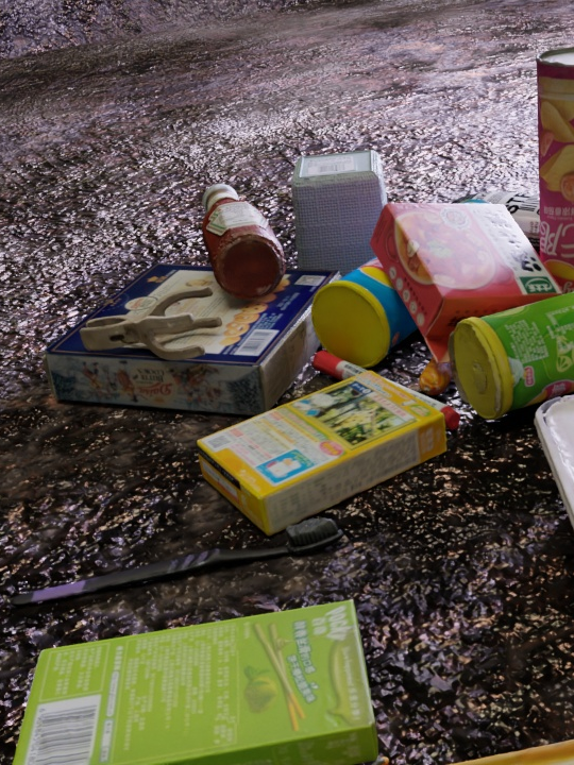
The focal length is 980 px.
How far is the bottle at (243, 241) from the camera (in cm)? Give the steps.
Opposite edges: (222, 183), (259, 297)
Actual size ≈ 10.3 cm
Size in pixels = √((259 - 222)² + (297 - 183)²) = 120 px
Depth = focal length × actual size / size in pixels = 980 × 10.3 / 120 = 84.1 cm
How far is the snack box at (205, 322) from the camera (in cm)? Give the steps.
Opposite edges: (46, 349), (310, 360)
Actual size ≈ 21.3 cm
Size in pixels = √((310 - 46)² + (360 - 349)²) = 264 px
Depth = focal length × actual size / size in pixels = 980 × 21.3 / 264 = 79.1 cm
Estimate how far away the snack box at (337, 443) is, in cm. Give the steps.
Opposite edges: (221, 493), (436, 402)
Actual size ≈ 15.1 cm
Size in pixels = √((436 - 221)² + (493 - 402)²) = 233 px
Depth = focal length × actual size / size in pixels = 980 × 15.1 / 233 = 63.5 cm
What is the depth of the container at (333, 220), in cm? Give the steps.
Opposite edges: (342, 152), (342, 274)
Actual size ≈ 11.1 cm
Size in pixels = 274 - 152 = 122 px
Depth = focal length × actual size / size in pixels = 980 × 11.1 / 122 = 89.2 cm
